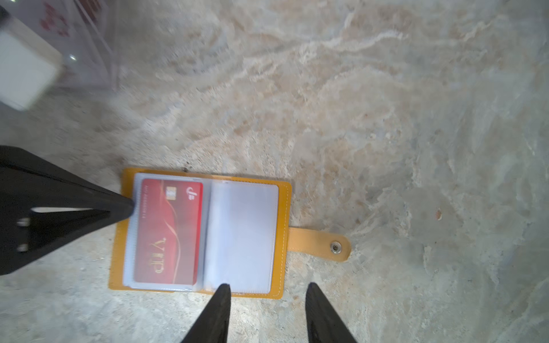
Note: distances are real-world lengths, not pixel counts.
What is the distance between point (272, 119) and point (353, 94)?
0.292ft

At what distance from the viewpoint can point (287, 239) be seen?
186mm

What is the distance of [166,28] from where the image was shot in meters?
0.191

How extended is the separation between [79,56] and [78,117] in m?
0.052

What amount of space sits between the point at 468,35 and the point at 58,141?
43.2cm

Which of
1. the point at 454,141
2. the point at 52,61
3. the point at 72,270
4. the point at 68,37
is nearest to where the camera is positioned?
the point at 52,61

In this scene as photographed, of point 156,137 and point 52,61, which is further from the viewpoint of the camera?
point 156,137

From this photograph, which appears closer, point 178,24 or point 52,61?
point 52,61

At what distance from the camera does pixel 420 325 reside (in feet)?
0.650

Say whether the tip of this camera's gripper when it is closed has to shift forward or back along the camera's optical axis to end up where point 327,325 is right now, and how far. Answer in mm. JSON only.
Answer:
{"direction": "back", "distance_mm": 29}

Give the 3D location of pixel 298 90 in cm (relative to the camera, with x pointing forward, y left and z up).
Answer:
(19.8, -3.5, 9.0)

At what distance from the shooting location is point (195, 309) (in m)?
0.183

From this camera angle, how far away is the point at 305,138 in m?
0.196

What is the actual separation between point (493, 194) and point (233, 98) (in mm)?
293

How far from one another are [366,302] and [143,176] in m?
0.246

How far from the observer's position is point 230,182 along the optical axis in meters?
0.186

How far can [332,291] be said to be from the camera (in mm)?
193

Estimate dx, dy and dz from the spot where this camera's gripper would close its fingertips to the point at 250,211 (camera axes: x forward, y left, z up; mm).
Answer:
(91, 13, 26)

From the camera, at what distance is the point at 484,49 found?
212mm

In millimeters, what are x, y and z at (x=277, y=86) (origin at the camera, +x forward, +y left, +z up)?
(196, -13, 93)

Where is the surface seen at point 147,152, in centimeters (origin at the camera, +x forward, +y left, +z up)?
(18.6, 11.3, 2.9)

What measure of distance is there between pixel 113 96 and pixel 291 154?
180 mm

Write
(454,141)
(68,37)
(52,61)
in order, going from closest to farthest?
(52,61), (68,37), (454,141)

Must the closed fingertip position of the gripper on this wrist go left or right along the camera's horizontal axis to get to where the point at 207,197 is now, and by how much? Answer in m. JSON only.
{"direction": "left", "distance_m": 0.052}

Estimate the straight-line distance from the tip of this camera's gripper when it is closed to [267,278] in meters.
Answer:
0.092

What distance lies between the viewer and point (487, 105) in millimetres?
210

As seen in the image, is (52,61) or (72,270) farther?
(72,270)
